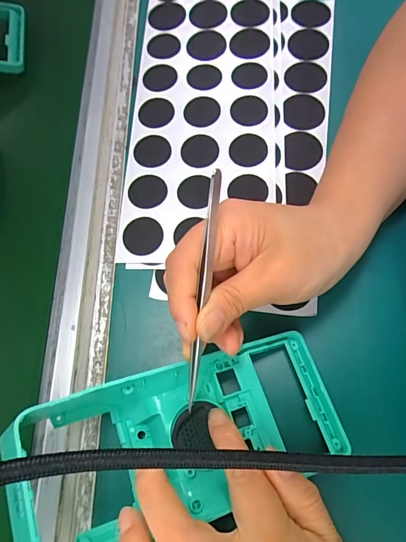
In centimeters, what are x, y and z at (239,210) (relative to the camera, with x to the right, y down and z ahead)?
(1.9, -3.0, 20.1)

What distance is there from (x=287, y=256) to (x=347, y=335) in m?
0.114

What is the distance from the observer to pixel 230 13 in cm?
36.2

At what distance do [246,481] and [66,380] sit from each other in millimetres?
137

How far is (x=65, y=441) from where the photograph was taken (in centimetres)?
23.8

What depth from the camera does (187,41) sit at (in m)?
0.358

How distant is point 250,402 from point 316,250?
0.313 feet

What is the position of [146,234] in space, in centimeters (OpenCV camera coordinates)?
(-4.1, -2.5, 28.3)

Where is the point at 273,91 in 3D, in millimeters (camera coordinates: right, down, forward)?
(58, -146, 327)

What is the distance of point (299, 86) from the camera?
330mm

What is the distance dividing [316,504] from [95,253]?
214mm

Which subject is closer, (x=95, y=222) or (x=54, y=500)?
(x=54, y=500)

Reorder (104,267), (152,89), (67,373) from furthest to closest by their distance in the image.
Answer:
1. (152,89)
2. (104,267)
3. (67,373)

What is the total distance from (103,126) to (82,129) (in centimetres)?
2.2

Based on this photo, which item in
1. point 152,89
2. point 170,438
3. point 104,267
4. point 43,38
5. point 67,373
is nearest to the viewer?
point 170,438

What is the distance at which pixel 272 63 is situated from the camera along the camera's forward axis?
340 millimetres

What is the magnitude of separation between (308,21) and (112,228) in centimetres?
25.7

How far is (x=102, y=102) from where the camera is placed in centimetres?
34.3

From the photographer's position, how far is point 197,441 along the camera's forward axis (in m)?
0.216

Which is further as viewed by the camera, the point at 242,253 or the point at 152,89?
the point at 152,89

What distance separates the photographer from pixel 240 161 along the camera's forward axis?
0.994ft

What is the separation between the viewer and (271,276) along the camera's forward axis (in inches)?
7.67

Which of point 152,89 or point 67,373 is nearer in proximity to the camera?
point 67,373
